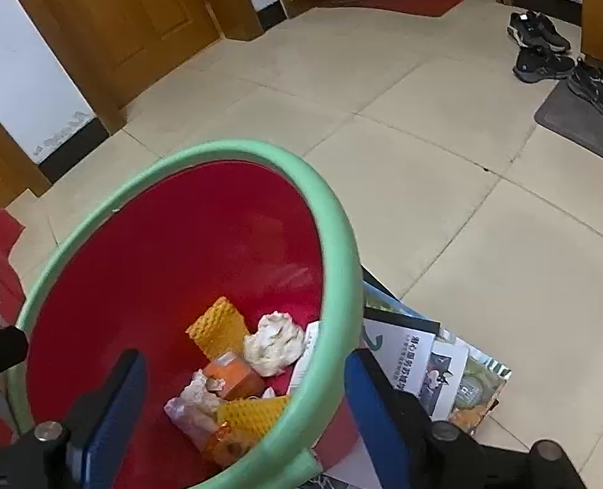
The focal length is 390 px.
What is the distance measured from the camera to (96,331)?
0.953ft

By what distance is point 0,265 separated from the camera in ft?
1.075

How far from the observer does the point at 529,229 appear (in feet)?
2.466

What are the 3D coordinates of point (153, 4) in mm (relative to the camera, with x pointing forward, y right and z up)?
(1629, -720, 1274)

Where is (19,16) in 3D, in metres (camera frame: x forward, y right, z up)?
(1.026, -1.074, 0.946)

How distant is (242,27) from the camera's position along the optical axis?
1.821 meters

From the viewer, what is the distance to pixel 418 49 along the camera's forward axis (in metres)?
1.355

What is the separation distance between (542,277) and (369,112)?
0.733 m

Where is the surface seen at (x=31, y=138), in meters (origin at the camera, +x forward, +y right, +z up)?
(1.329, -1.147, 0.481)

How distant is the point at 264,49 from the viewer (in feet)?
5.581

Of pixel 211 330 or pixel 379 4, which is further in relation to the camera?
pixel 379 4

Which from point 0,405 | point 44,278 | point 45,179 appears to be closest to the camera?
point 0,405

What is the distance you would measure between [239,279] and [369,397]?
0.291 metres

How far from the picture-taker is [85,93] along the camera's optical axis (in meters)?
1.411

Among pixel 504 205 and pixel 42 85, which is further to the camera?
pixel 42 85

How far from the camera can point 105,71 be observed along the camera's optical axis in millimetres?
1619

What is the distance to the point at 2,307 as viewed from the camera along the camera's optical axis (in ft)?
0.853

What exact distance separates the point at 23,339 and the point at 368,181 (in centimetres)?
90.2

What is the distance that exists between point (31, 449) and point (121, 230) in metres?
0.260

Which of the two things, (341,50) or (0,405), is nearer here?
(0,405)

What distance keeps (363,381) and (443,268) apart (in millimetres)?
715

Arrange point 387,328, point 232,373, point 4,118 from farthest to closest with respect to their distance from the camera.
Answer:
point 4,118
point 387,328
point 232,373

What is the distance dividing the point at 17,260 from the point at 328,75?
4.627ft
